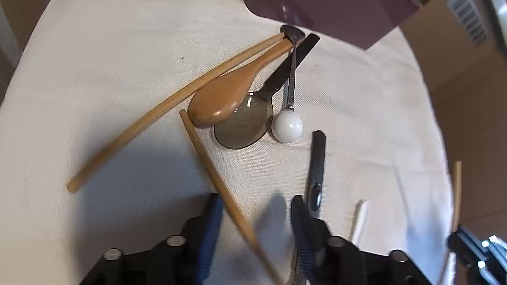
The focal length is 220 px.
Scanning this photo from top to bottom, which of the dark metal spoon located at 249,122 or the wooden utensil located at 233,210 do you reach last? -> the wooden utensil
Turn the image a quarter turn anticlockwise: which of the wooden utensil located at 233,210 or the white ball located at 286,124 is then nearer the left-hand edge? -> the white ball
